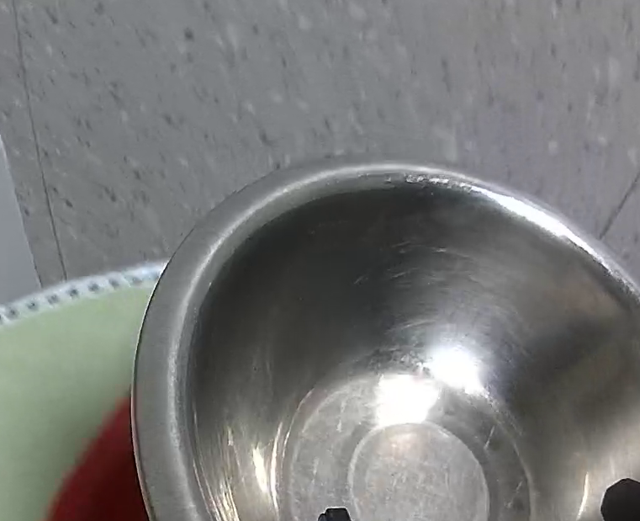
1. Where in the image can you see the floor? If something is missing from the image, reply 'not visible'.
(419,16)
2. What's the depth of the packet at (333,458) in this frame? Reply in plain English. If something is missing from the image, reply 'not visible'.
not visible
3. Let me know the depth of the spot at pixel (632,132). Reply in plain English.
Approximately 332 mm.
